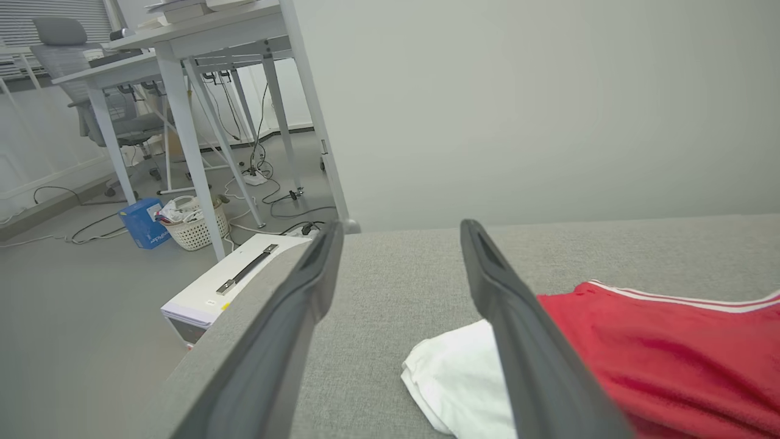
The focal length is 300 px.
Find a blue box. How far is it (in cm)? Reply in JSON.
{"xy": [150, 233], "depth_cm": 132.6}
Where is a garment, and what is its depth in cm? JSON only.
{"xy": [678, 352], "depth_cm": 19.2}
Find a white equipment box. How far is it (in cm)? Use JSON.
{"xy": [198, 303], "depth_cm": 67.2}
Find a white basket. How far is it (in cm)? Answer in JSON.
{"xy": [187, 232], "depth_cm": 121.8}
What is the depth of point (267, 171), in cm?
205.3
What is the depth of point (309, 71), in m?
0.591
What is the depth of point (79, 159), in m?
2.216
